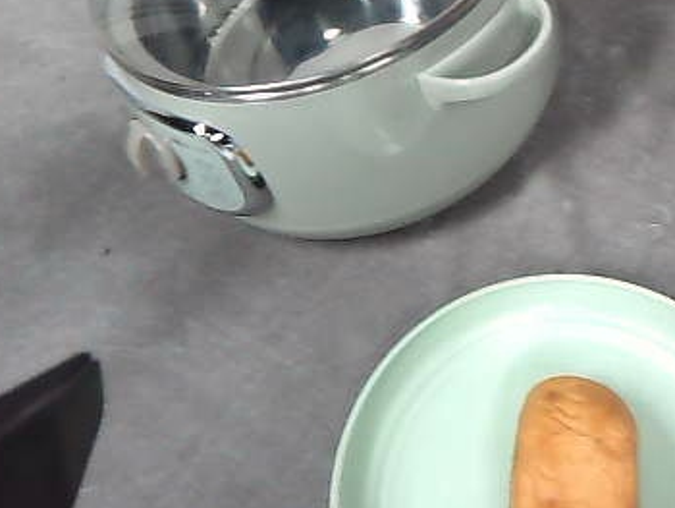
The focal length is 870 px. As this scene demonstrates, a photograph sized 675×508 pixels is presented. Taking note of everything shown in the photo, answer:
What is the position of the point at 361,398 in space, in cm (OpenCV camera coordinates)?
(1.2, 6.7, 41.8)

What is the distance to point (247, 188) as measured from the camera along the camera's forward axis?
0.442 metres

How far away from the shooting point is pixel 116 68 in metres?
0.449

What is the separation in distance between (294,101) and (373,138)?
4.3cm

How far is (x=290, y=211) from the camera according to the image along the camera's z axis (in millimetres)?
456

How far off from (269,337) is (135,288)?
9.7cm

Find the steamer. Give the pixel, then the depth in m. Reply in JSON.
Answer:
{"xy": [317, 18], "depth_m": 0.568}

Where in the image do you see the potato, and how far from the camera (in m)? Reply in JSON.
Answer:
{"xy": [573, 489], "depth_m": 0.339}

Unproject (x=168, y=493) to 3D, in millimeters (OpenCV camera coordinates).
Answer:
(-82, 117, 455)

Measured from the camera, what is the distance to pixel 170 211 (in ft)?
1.830

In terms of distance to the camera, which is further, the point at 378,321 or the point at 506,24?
the point at 378,321

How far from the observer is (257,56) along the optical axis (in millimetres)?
544

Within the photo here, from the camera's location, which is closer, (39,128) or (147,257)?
(147,257)

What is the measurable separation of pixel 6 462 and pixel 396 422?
0.338m

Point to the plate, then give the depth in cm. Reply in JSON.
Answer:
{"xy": [425, 481], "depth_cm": 40.7}

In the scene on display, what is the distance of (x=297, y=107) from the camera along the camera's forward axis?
0.394 meters

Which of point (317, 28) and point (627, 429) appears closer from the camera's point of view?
point (627, 429)

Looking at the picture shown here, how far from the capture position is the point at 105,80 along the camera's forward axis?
2.129ft

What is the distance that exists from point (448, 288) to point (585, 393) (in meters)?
0.117

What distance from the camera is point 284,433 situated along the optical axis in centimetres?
45.3
